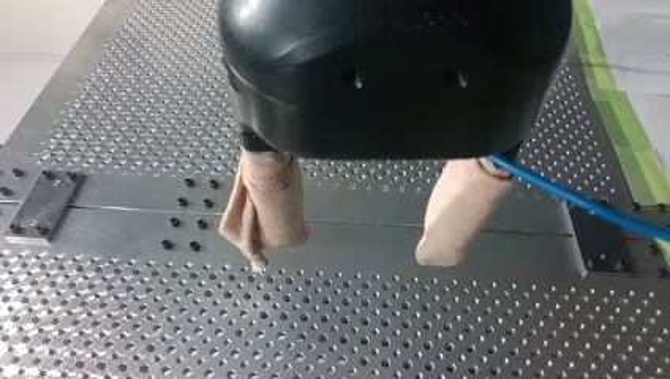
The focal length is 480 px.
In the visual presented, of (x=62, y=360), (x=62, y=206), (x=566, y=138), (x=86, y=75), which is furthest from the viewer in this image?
(x=86, y=75)

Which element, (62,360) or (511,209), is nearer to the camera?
(62,360)

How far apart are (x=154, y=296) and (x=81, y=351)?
3.10 inches

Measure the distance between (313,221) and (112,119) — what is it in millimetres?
327

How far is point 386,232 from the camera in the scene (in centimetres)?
53.7

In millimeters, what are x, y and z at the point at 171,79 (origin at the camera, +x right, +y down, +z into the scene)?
(-248, -183, 707)

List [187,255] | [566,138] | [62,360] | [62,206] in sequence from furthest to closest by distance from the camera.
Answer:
[566,138]
[62,206]
[187,255]
[62,360]

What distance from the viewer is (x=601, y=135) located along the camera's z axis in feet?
2.096

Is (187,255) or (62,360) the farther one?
(187,255)

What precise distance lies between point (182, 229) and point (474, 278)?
32.2cm

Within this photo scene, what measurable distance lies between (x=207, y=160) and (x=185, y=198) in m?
0.064

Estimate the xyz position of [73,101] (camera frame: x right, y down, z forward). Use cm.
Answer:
(-37.4, -14.4, 67.5)

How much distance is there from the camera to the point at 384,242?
529 mm

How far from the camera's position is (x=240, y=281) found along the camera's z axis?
0.497 m

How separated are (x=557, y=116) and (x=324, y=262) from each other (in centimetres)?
39.3

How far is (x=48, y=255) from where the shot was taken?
0.515 metres

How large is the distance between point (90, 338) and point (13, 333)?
7.7cm

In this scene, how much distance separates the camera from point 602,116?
2.173ft

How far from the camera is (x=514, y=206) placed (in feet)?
1.844

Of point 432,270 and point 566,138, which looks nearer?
point 432,270

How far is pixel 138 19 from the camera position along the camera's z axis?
0.806 meters

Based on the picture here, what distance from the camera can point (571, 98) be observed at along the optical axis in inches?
26.99

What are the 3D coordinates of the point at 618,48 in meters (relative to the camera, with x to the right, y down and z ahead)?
(0.444, -0.250, 0.768)
